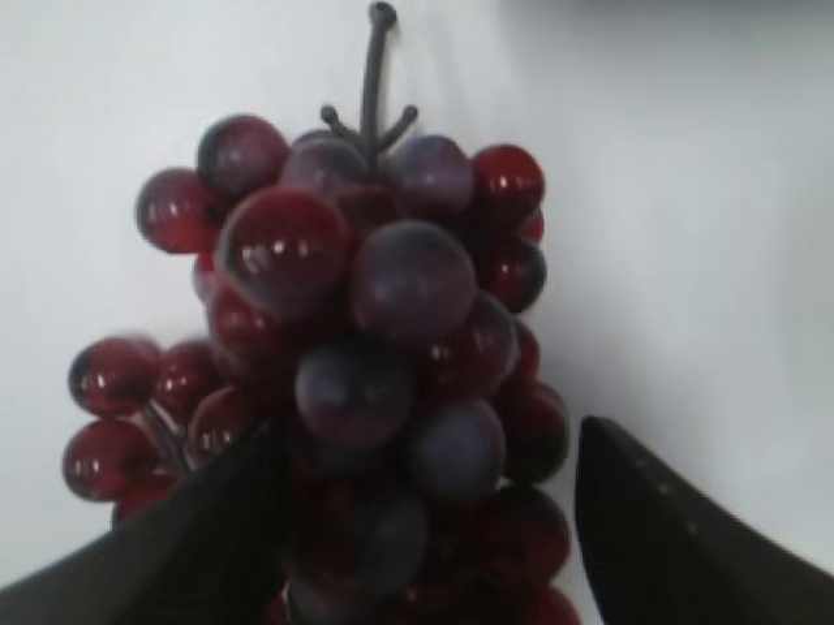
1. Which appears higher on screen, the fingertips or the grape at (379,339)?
the grape at (379,339)
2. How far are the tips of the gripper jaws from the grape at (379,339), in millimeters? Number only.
37
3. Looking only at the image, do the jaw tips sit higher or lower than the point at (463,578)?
higher
